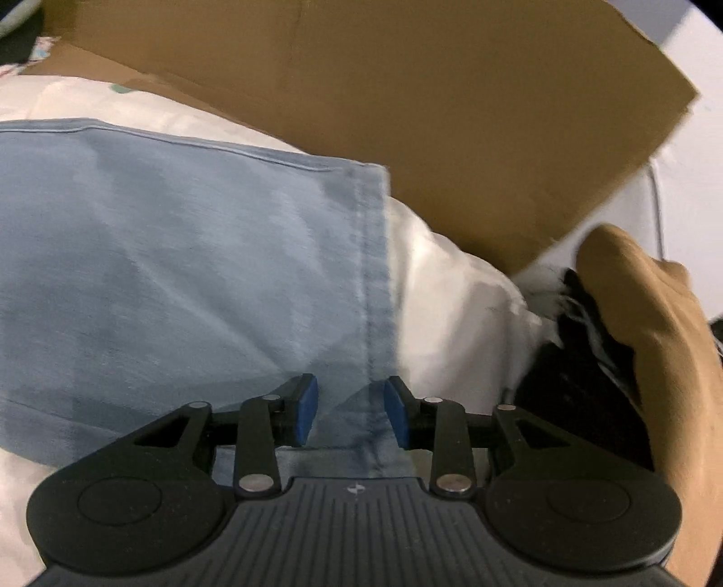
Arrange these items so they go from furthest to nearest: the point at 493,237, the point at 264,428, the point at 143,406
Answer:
the point at 493,237 → the point at 143,406 → the point at 264,428

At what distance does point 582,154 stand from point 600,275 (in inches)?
3.01

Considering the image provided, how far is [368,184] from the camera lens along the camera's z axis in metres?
0.21

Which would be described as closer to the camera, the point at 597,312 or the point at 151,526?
the point at 151,526

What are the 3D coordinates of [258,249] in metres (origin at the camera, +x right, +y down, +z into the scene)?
(-0.056, -0.032, 0.172)

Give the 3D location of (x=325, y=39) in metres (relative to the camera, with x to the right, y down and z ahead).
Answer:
(-0.025, -0.184, 0.174)

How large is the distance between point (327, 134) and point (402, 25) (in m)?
0.11

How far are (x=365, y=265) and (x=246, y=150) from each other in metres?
0.12

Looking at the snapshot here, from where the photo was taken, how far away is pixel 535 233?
0.694 feet

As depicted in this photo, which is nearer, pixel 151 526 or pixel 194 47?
pixel 151 526

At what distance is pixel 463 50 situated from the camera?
0.14m

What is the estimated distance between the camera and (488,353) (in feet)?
0.64

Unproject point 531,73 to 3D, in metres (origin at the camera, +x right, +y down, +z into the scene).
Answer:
(0.095, -0.131, 0.135)

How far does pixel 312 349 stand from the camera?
0.16 m

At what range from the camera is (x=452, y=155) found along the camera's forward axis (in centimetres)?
20.1

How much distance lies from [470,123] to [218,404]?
8.19 inches

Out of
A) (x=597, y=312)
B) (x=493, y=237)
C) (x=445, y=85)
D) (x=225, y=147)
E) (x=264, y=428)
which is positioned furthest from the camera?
(x=493, y=237)

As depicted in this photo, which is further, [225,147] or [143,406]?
[225,147]

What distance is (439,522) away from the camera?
0.154 ft

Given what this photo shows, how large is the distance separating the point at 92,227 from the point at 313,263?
0.439 ft

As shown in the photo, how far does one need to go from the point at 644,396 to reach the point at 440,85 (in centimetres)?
19.6

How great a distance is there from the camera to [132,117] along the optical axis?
0.19 meters

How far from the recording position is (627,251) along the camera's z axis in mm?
125
